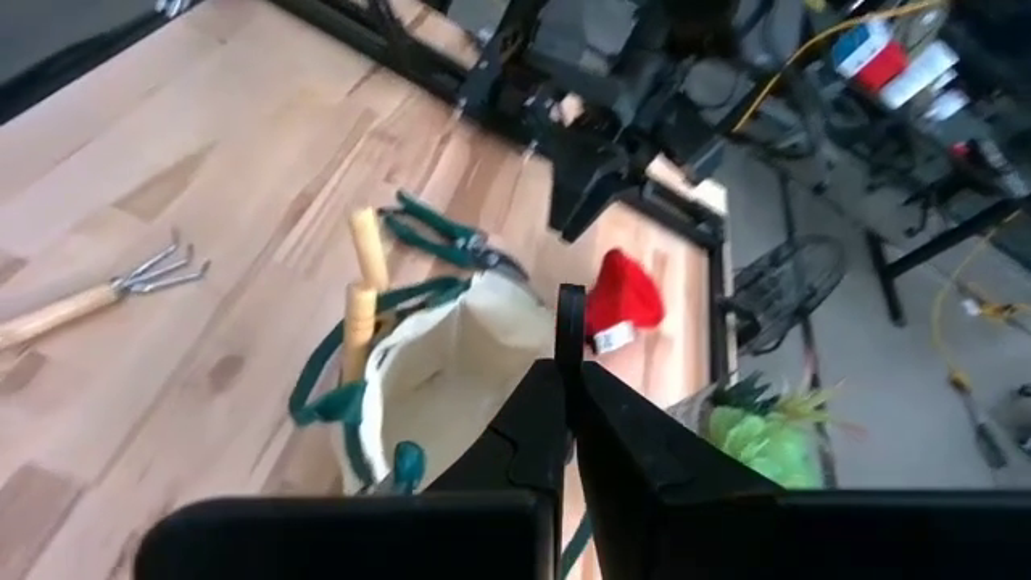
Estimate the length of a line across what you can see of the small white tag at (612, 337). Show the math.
Actual span ≈ 4.5 cm
Opposite edges: (594, 347), (633, 328)
Span in pixels = √((633 - 594)² + (347 - 328)²) = 43 px
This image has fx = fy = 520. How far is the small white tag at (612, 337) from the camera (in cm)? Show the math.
Depth = focal length × actual span / span in pixels = 520 × 4.5 / 43 = 54.4 cm
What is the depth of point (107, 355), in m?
0.369
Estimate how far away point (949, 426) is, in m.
2.564
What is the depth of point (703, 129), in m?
0.385
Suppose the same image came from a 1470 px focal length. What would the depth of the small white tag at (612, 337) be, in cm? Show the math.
Depth = focal length × actual span / span in pixels = 1470 × 4.5 / 43 = 153.8 cm
